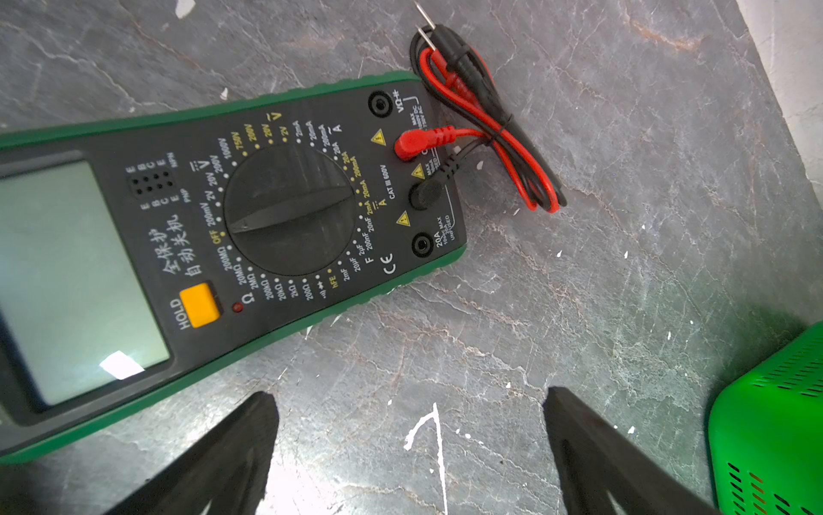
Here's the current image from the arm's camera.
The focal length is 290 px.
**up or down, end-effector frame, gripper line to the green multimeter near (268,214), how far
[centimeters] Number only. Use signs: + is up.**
5.2

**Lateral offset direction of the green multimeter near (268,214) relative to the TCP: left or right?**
left

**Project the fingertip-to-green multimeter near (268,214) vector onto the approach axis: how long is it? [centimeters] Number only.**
3.1

